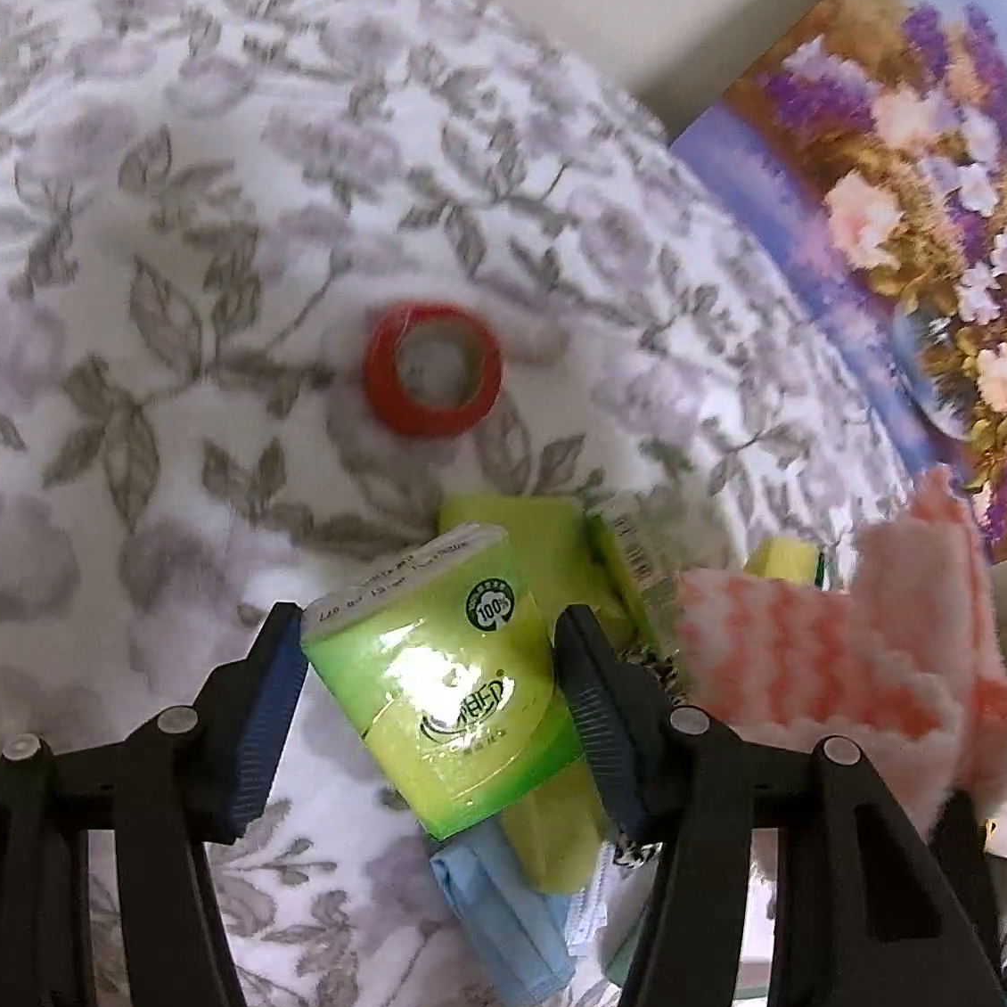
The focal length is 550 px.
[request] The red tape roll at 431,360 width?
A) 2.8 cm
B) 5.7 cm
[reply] B
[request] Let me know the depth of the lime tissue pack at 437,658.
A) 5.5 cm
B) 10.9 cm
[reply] B
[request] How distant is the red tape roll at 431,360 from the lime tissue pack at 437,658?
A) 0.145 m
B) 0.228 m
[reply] A
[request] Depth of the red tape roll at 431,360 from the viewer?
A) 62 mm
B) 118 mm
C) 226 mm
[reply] C
